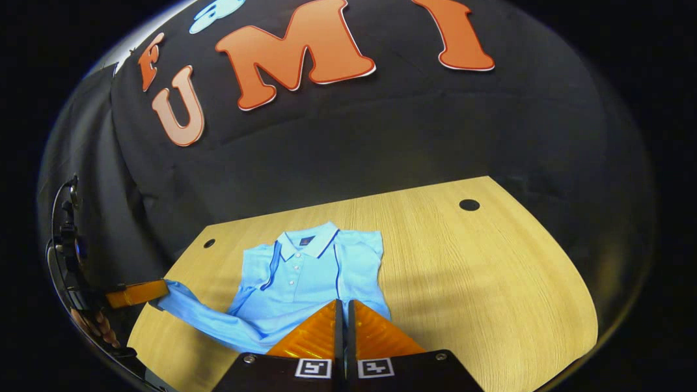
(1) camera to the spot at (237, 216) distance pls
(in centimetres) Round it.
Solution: 69 centimetres
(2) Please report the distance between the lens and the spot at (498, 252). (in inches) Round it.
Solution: 12 inches
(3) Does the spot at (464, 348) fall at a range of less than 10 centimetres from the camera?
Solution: No
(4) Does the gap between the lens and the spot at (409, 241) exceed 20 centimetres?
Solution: Yes
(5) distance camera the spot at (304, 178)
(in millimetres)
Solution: 575 millimetres
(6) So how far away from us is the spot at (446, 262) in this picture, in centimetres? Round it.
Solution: 32 centimetres
